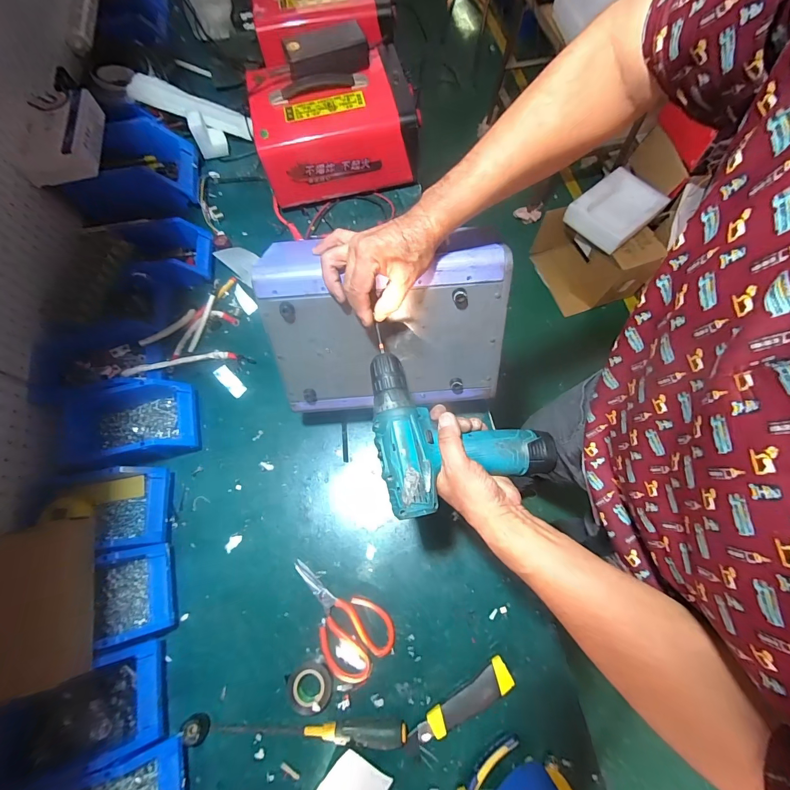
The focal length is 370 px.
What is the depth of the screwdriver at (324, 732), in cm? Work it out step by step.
Opposite edges: (213, 730), (407, 730)
Real size parallel to the image plane: about 24.9 cm
Apparent size = 407 - 213 = 194 px
Depth = focal length * real size / apparent size = 370 * 24.9 / 194 = 47.5 cm
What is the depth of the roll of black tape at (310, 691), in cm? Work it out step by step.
Opposite edges: (310, 661), (310, 715)
Real size parallel to the image plane: about 7.2 cm
Apparent size = 715 - 661 = 54 px
Depth = focal length * real size / apparent size = 370 * 7.2 / 54 = 49.3 cm
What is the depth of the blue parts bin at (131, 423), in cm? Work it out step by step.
Opposite edges: (61, 431), (199, 415)
Real size parallel to the image plane: about 23.0 cm
Apparent size = sqrt((199 - 61)^2 + (431 - 415)^2) = 139 px
Depth = focal length * real size / apparent size = 370 * 23.0 / 139 = 61.2 cm
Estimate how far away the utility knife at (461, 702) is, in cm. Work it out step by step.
Opposite edges: (420, 743), (508, 668)
Real size parallel to the image plane: about 15.5 cm
Apparent size = sqrt((508 - 420)^2 + (743 - 668)^2) = 116 px
Depth = focal length * real size / apparent size = 370 * 15.5 / 116 = 49.4 cm
